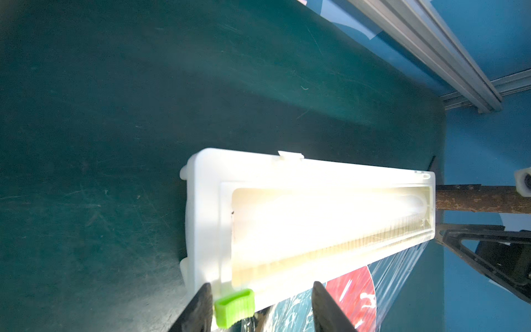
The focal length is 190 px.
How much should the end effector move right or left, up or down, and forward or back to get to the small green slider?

15 mm left; 17 mm down; 2 mm back

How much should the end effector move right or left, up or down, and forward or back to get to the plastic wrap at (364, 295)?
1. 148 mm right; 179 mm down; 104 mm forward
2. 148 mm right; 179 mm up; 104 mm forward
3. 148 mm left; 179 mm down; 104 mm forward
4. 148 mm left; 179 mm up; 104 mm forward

1.

